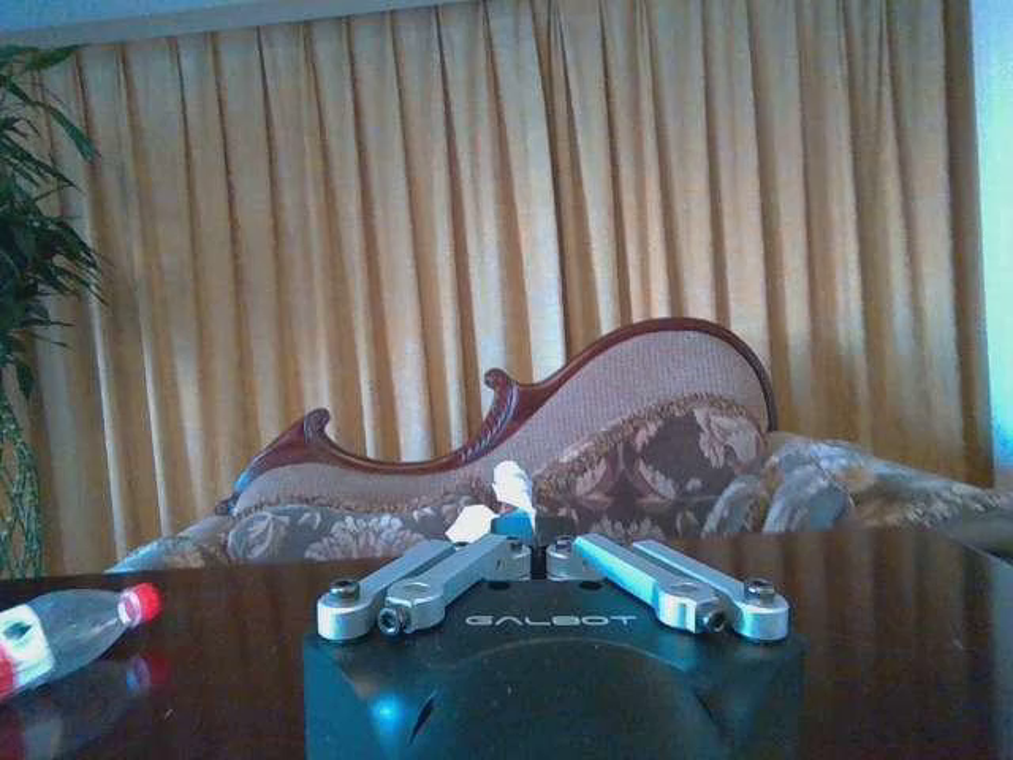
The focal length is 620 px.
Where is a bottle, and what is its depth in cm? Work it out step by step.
Pixel: (62, 629)
Opposite edges: (57, 590), (86, 664)
Span in the image = √((86 − 57)² + (664 − 590)²) = 79 px
True span ≈ 6.3 cm
Depth = focal length × true span ÷ span in the image = 620 × 6.3 ÷ 79 = 49.4 cm
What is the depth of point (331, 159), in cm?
240.6
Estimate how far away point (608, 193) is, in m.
2.378
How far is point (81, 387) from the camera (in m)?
2.508
